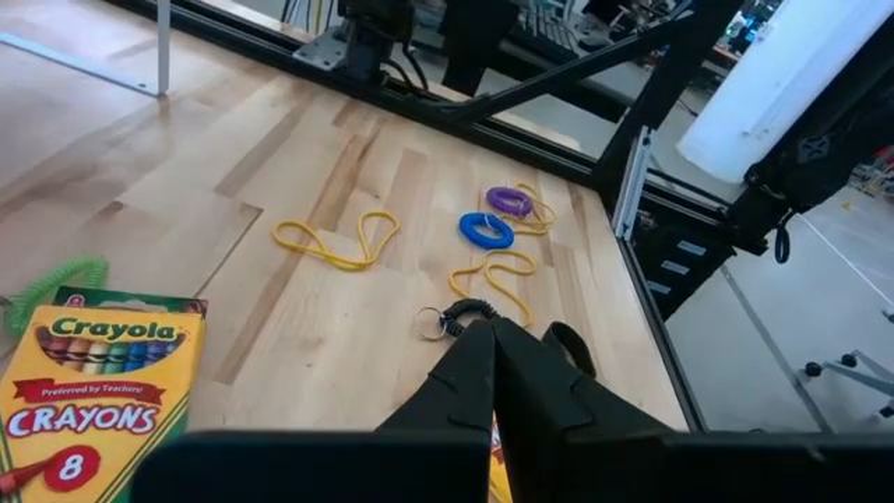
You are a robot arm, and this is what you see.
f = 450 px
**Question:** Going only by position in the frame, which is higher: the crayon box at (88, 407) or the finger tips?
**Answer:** In the frame, the finger tips appear higher than the crayon box at (88, 407).

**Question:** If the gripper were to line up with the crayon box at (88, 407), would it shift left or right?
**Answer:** I'd say left.

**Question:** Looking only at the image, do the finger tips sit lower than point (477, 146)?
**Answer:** Yes.

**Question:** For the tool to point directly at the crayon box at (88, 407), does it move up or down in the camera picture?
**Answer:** That's a move down.

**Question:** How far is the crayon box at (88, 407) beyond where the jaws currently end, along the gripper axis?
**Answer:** Close to 66mm.

